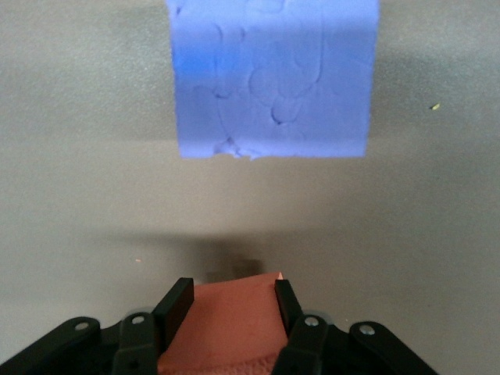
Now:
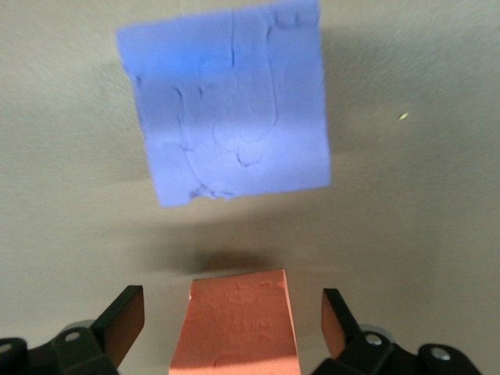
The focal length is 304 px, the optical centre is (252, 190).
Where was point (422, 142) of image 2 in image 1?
[450, 137]
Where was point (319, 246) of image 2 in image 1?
[328, 234]
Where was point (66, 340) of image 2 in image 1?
on the gripper
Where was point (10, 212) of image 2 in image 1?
[10, 158]
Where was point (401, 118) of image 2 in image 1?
[432, 109]
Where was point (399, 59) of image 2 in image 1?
[440, 45]
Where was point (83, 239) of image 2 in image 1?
[84, 197]
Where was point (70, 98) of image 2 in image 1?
[91, 42]
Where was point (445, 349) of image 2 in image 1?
on the gripper
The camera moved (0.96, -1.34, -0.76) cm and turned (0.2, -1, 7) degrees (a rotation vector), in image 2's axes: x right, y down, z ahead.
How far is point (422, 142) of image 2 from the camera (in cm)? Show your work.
Same point in image 1: (450, 137)
Lens distortion: small
Without the rotation = (450, 137) rotated by (-0.2, 1, -7) degrees = (449, 113)
Parallax in y = 113 - 142 = -29 px
Pixels from centre = 113 - 190 = -77 px
Depth = (focal length · move down - pixels from centre · move ahead) / parallax = (304 · (-1.34) - (-77) · (-0.76)) / (-29) = (-407.36 - 58.52) / (-29) = -465.88 / (-29) = 16.1 cm
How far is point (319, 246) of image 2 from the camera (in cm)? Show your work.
Same point in image 1: (328, 234)
Lens distortion: small
Without the rotation = (328, 234) rotated by (-0.2, 1, -7) degrees = (339, 225)
Parallax in y = 225 - 246 = -21 px
Pixels from centre = 225 - 190 = 35 px
Depth = (focal length · move down - pixels from centre · move ahead) / parallax = (304 · (-1.34) - 35 · (-0.76)) / (-21) = (-407.36 - (-26.6)) / (-21) = -380.76 / (-21) = 18.1 cm
